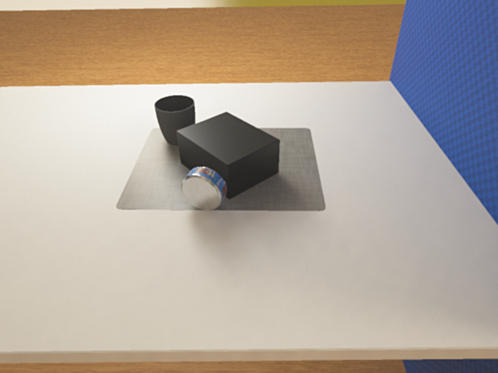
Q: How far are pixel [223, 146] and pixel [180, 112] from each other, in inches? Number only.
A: 6.9
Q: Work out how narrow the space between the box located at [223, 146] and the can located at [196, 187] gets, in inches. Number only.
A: 0.6
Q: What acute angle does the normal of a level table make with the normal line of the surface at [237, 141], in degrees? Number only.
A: 0
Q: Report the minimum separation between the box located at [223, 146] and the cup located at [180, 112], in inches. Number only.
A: 2.0
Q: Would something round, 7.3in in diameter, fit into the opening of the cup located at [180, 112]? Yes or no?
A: No.
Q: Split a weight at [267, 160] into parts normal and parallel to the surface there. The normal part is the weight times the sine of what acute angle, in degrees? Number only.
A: 0
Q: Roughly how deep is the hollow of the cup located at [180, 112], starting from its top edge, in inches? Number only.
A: 3.7
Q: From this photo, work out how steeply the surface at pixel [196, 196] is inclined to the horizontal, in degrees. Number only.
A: 90
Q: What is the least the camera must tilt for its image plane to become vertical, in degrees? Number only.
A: 37
